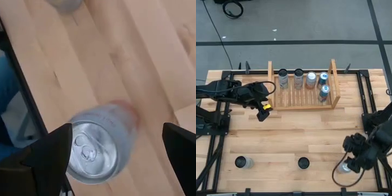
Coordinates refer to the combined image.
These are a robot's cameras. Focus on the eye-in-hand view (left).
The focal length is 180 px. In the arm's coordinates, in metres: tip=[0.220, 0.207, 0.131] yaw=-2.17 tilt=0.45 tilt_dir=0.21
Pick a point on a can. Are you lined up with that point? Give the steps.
Can: at (96, 147)
Where the gripper would land: (145, 107)
Offset right in the image ≈ -0.027 m
Offset up in the image ≈ -0.024 m
Image right, in the arm's axes = (cos(yaw), sin(yaw)) = (cos(-2.17), sin(-2.17)) = (-0.564, -0.826)
Image up, in the arm's axes = (-sin(yaw), cos(yaw)) = (0.826, -0.564)
Move = offset right × image right + offset up × image up = -0.027 × (-0.564, -0.826) + (-0.024) × (0.826, -0.564) = (-0.005, 0.036) m
Target = tip + move = (0.220, 0.207) + (-0.005, 0.036) = (0.215, 0.243) m
Length of the move = √((-0.005)² + 0.036²) = 0.036 m
Lined up (within 0.02 m)? 0.036 ≥ 0.02, so no
